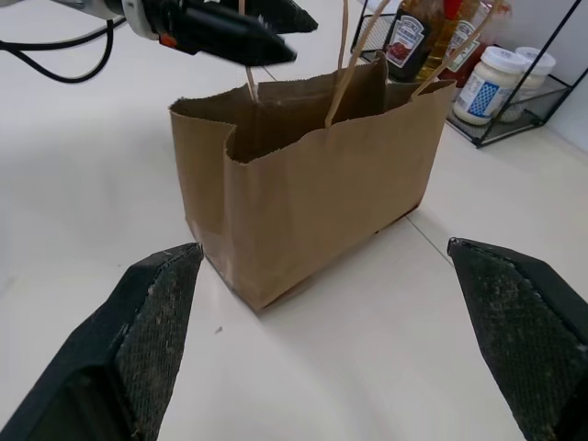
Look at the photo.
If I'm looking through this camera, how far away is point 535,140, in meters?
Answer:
0.574 meters from the camera.
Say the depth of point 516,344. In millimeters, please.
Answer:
It's about 72 millimeters away.
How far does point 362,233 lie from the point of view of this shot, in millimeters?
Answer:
Approximately 330 millimeters.
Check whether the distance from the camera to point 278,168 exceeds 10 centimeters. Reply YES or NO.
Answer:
YES
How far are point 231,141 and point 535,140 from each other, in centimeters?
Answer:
The distance is about 55.9 centimeters.
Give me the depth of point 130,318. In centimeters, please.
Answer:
6.3 centimeters or so.
